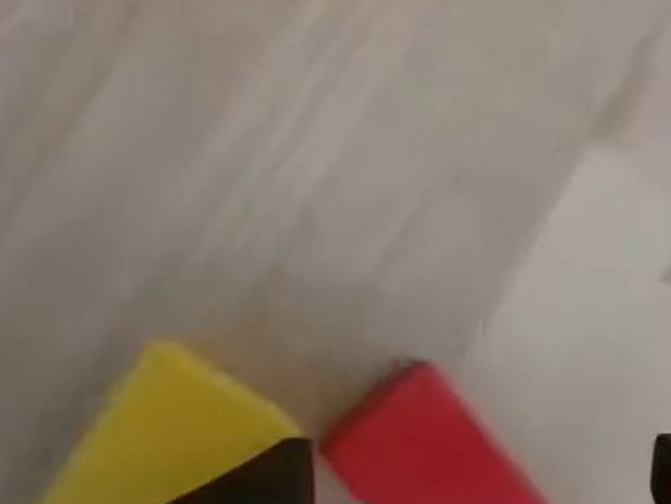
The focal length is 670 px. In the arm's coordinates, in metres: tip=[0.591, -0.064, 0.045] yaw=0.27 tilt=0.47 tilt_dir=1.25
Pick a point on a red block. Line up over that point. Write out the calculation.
Red block: at (438, 480)
Going straight down, the gripper lands at: (429, 440)
Offset right in the picture ≈ 0.003 m
Offset up in the picture ≈ -0.008 m
Picture right, in the arm's axes = (cos(yaw), sin(yaw)) = (cos(0.27), sin(0.27)) = (0.964, 0.267)
Picture up, in the arm's axes = (-sin(yaw), cos(yaw)) = (-0.267, 0.964)
Move = offset right × picture right + offset up × picture up = 0.003 × (0.964, 0.267) + (-0.008) × (-0.267, 0.964) = (0.005, -0.007) m
Goal = tip + move = (0.591, -0.064) + (0.005, -0.007) = (0.596, -0.071) m
Distance to move = √(0.005² + (-0.007)²) = 0.009 m
Lined up before the move (within 0.02 m)? 0.009 < 0.02, so yes
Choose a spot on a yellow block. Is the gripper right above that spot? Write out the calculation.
Yellow block: at (189, 424)
Going straight down, the gripper lands at: (429, 440)
Offset right in the picture ≈ -0.045 m
Offset up in the picture ≈ 0.005 m
Picture right, in the arm's axes = (cos(yaw), sin(yaw)) = (cos(0.27), sin(0.27)) = (0.964, 0.267)
Picture up, in the arm's axes = (-sin(yaw), cos(yaw)) = (-0.267, 0.964)
Move = offset right × picture right + offset up × picture up = -0.045 × (0.964, 0.267) + 0.005 × (-0.267, 0.964) = (-0.045, -0.007) m
Goal = tip + move = (0.591, -0.064) + (-0.045, -0.007) = (0.546, -0.071) m
Distance to move = √((-0.045)² + (-0.007)²) = 0.046 m
Lined up (within 0.02 m)? 0.046 ≥ 0.02, so no
